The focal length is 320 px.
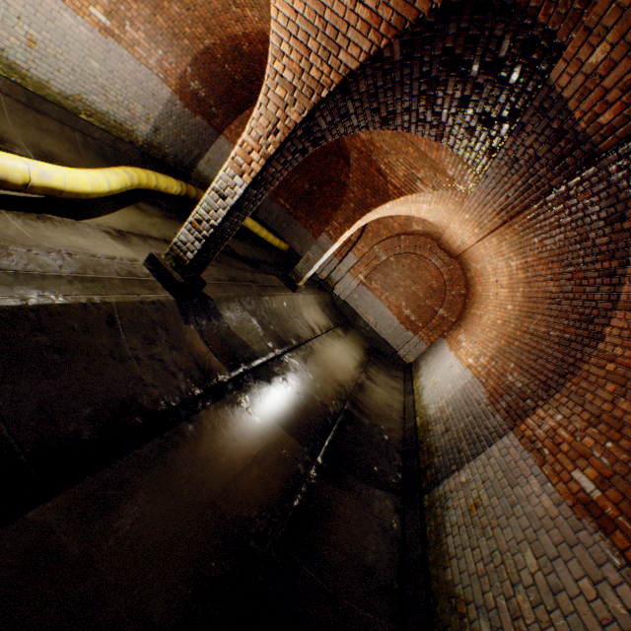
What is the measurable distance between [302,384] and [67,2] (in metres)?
7.69

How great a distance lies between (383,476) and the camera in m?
5.01

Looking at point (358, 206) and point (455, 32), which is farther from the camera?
point (358, 206)

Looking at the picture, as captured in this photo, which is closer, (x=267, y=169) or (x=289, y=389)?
(x=267, y=169)

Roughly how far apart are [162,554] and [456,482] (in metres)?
3.55

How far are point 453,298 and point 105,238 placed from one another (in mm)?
11487

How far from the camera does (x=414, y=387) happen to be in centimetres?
966

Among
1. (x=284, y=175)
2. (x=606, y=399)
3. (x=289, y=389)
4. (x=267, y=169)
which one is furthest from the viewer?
(x=289, y=389)

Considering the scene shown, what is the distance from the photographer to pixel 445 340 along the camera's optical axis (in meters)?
11.3

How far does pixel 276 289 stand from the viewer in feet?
26.8

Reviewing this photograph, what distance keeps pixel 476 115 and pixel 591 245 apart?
6.86 feet

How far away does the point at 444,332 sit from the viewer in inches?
495

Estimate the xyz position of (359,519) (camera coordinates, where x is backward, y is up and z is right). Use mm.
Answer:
(-3967, -2560, 552)

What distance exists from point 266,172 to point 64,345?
2891mm

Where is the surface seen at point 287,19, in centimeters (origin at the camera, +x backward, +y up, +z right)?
(-333, 313, -30)

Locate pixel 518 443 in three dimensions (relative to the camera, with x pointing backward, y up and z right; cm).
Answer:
(-382, -155, 245)

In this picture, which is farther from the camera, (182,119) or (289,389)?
(182,119)

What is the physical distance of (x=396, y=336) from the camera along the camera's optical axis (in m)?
13.6

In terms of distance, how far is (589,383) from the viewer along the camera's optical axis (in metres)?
3.48

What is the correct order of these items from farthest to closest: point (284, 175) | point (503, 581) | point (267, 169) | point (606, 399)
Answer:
1. point (284, 175)
2. point (267, 169)
3. point (606, 399)
4. point (503, 581)

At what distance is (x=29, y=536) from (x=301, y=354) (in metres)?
5.60

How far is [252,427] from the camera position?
424cm

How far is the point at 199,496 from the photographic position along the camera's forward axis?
9.75 feet
